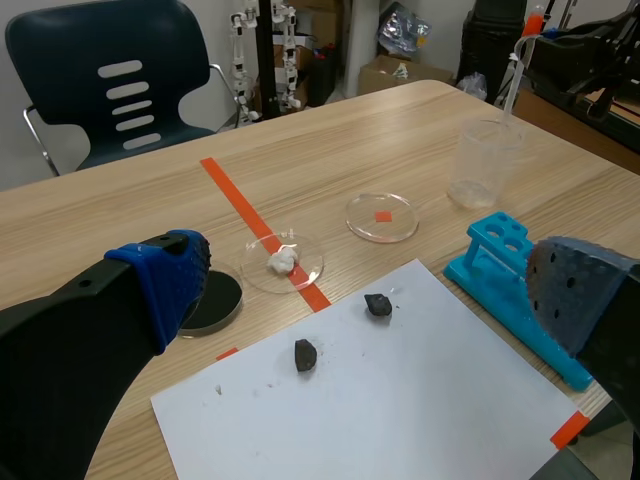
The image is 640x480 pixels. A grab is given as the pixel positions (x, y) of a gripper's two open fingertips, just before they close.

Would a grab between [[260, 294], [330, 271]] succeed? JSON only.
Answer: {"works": false, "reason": "misses"}

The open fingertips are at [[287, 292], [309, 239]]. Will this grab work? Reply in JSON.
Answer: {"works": false, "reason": "slips"}

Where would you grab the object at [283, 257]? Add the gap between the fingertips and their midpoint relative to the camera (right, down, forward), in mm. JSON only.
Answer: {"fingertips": [[264, 255], [304, 268]], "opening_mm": 49, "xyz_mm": [-43, 16, 439]}

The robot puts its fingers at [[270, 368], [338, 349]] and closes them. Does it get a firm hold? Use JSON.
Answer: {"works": true}

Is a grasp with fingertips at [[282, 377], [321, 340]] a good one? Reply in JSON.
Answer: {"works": true}

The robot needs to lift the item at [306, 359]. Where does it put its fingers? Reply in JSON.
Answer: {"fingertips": [[283, 359], [328, 358]]}

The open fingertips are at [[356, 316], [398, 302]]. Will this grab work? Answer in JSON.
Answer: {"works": true}

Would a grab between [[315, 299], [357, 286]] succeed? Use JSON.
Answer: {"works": false, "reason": "misses"}

